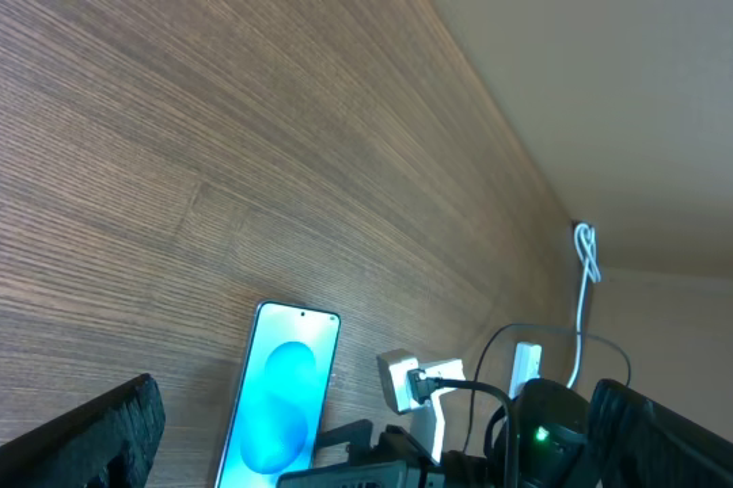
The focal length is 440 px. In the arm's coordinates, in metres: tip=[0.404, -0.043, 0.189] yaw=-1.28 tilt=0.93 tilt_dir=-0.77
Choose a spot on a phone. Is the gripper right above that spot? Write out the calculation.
Phone: at (295, 331)
Where the gripper would land: (81, 294)
Gap right in the picture ≈ 0.136 m
Gap up in the picture ≈ -0.043 m
Picture right, in the arm's axes = (cos(yaw), sin(yaw)) = (cos(-1.28), sin(-1.28)) = (0.287, -0.958)
Picture up, in the arm's axes = (-sin(yaw), cos(yaw)) = (0.958, 0.287)
Move = gap right · picture right + gap up · picture up = 0.136 · (0.287, -0.958) + (-0.043) · (0.958, 0.287) = (-0.002, -0.143) m
Goal = tip + move = (0.404, -0.043) + (-0.002, -0.143) = (0.402, -0.186) m
Distance to move = √((-0.002)² + (-0.143)²) = 0.143 m
Lined up (within 0.02 m)? 0.143 ≥ 0.02, so no
